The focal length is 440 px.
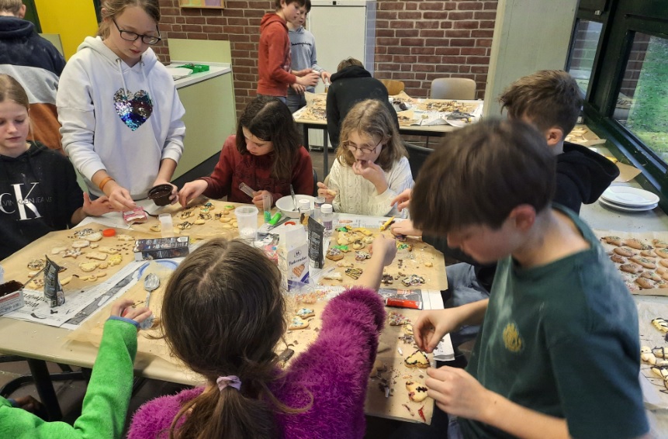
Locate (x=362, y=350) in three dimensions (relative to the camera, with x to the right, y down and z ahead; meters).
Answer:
(0.07, 0.32, 1.07)

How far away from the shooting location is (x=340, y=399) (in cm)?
97

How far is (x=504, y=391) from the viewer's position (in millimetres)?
1003

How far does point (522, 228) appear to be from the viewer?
804 millimetres

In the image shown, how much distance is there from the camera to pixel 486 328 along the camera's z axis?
1119mm

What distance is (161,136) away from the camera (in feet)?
7.59

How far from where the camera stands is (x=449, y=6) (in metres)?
4.91

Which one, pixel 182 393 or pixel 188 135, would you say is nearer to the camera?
pixel 182 393

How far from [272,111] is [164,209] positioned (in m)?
0.73

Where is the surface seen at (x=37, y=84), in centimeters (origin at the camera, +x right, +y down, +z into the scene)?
(-185, -84, 272)

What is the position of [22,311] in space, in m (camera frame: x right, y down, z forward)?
(-1.05, 0.31, 1.46)

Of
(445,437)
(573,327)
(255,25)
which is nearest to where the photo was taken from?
(573,327)

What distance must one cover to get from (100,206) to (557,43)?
372cm

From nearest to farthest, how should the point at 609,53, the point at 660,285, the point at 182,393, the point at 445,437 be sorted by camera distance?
the point at 182,393 < the point at 445,437 < the point at 660,285 < the point at 609,53

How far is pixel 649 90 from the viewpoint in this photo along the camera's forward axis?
2.83m

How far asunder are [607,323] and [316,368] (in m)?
0.58

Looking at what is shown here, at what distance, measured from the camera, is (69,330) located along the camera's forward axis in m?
1.39

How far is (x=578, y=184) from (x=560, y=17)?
102 inches

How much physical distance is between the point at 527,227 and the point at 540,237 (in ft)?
0.17

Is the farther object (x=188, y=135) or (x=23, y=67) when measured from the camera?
(x=188, y=135)

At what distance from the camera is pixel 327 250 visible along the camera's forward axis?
1824mm

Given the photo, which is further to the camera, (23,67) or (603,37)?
(603,37)

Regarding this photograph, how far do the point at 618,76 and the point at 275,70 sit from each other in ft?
9.26
